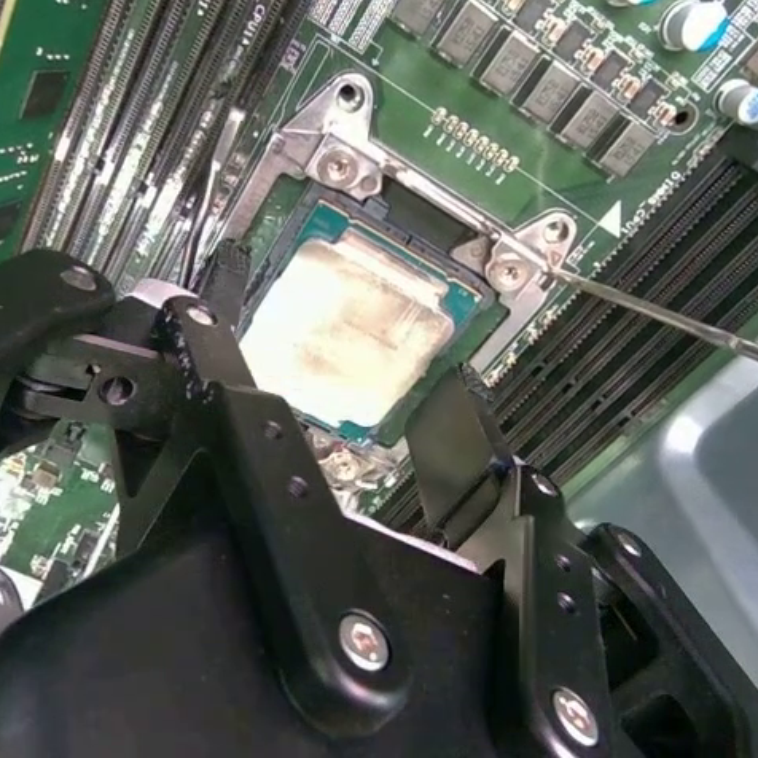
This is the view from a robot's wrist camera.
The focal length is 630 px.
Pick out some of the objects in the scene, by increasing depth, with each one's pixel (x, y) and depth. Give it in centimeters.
- metal CPU socket bracket: [330, 142], 13.1 cm
- thin metal rod: [234, 120], 13.3 cm

